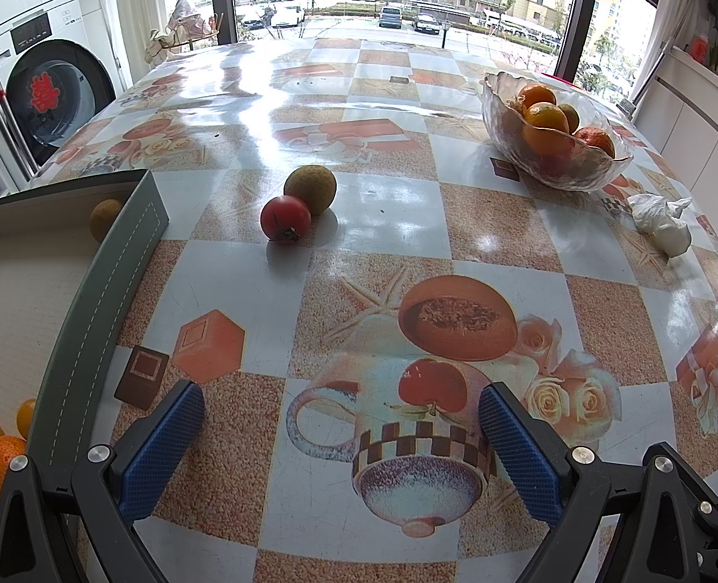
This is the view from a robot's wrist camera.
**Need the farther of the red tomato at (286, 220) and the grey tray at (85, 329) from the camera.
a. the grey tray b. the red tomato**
b.

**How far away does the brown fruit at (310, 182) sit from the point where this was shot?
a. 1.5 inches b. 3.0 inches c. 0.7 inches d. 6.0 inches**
d.

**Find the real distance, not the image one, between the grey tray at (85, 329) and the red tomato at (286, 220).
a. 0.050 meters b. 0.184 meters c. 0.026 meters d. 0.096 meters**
d.

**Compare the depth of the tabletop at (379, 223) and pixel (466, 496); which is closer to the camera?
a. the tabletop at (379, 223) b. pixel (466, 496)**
b.

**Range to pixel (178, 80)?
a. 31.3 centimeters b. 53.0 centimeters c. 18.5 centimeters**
a.

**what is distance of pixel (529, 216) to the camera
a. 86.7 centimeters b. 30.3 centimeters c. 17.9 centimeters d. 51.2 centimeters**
c.

